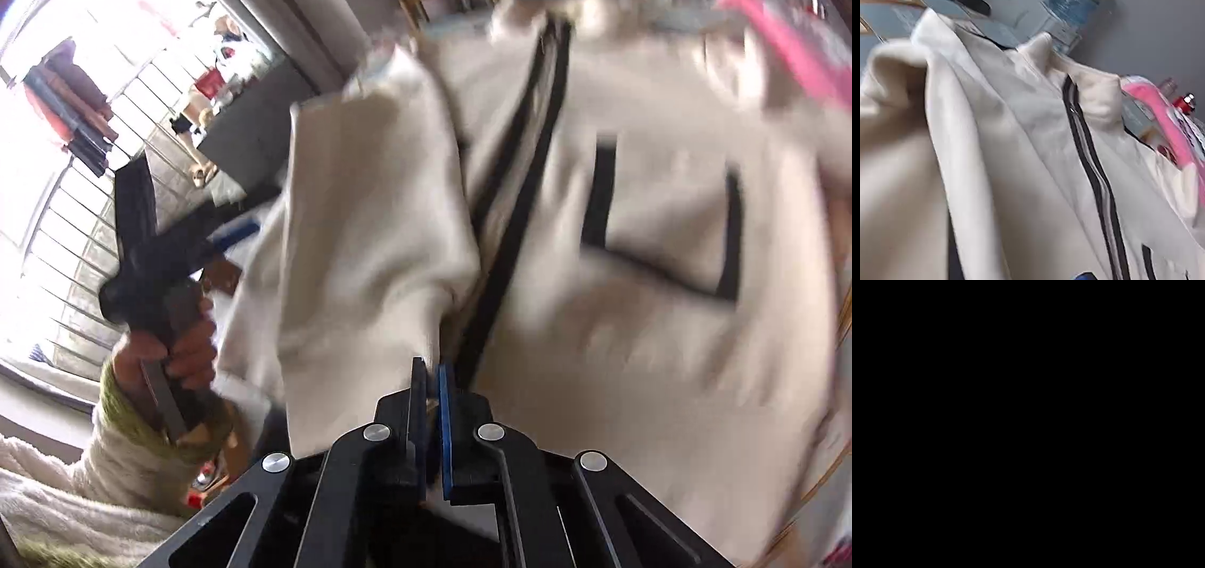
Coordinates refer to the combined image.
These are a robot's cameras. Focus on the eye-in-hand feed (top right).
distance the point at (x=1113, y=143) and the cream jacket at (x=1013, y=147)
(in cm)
Looks like 26.7 centimetres.

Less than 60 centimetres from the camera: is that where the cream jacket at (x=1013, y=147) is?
yes

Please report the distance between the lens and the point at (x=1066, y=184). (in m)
Close to 0.296 metres.

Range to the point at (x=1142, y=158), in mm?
527 millimetres from the camera.

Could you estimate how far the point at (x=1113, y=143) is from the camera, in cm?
Looks like 47.8 centimetres.

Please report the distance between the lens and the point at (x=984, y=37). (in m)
0.422 metres from the camera.

